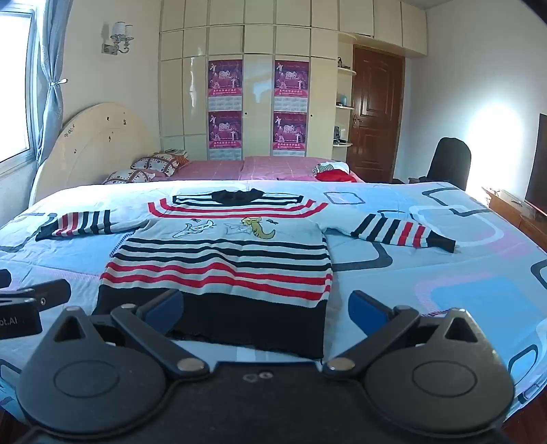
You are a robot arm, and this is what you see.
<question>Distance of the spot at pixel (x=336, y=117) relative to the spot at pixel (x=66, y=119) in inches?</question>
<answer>122.6</answer>
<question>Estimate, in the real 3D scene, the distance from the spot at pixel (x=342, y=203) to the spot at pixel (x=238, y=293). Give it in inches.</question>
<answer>19.2</answer>
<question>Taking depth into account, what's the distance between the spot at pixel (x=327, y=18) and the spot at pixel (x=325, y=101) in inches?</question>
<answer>43.3</answer>
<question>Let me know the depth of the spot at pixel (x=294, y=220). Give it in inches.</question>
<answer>24.5</answer>
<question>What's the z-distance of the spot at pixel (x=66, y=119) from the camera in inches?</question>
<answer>43.9</answer>
